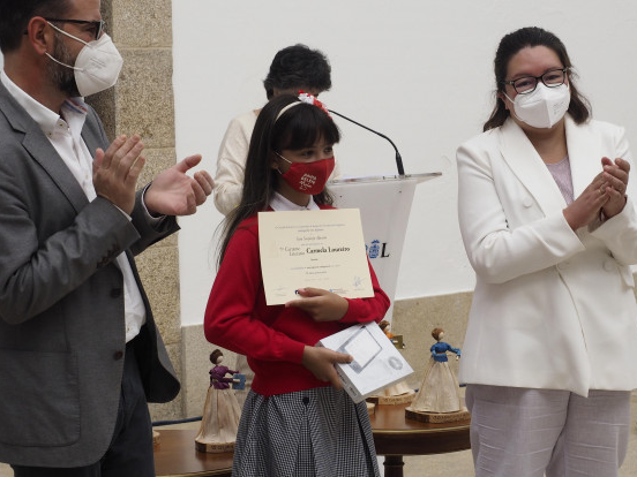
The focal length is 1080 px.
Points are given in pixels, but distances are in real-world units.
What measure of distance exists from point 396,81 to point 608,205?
11.8ft

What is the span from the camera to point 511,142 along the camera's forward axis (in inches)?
122

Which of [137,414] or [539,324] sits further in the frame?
[539,324]

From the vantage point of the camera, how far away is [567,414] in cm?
300

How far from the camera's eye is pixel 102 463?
2.43 m

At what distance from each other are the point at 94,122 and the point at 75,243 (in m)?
0.52

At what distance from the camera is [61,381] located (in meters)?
2.23

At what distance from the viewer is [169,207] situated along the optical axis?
2.37m

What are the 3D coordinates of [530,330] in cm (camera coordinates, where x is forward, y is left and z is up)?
(298, -58, -25)

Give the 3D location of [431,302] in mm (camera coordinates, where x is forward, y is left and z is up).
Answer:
(6525, -677, -386)

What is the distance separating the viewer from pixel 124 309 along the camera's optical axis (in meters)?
2.36

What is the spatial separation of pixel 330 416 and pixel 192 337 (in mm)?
2815

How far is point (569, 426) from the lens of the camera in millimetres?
2992

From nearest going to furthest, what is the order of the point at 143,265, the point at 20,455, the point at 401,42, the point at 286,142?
the point at 20,455 → the point at 286,142 → the point at 143,265 → the point at 401,42

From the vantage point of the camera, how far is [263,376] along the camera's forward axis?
2820 mm

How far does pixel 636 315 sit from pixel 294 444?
1048 mm

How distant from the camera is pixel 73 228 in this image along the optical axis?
2.21 meters

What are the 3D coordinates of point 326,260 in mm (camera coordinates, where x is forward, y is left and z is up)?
(2860, -20, -59)

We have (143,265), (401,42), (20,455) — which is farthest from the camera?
(401,42)

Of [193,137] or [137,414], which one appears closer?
[137,414]

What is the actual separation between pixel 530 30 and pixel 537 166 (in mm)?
410

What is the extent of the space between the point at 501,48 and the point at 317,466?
1.35 m

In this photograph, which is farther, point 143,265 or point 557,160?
point 143,265
